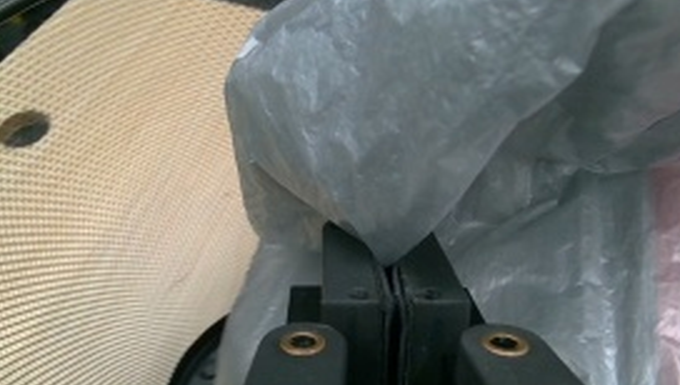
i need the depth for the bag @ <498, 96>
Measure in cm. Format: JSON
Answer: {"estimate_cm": 9.3}
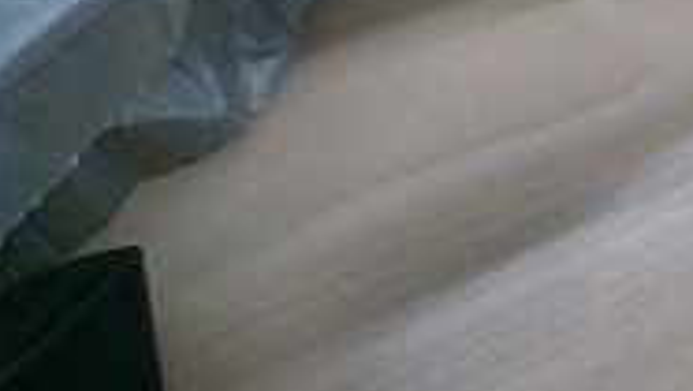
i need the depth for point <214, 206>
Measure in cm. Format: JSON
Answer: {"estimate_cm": 11.4}
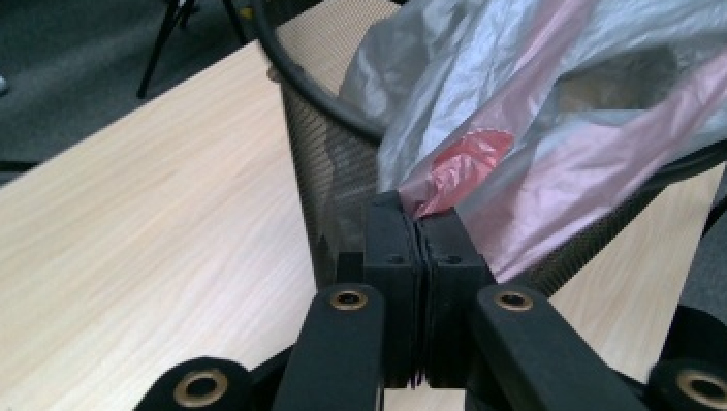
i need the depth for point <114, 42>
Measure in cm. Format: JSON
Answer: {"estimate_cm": 167.8}
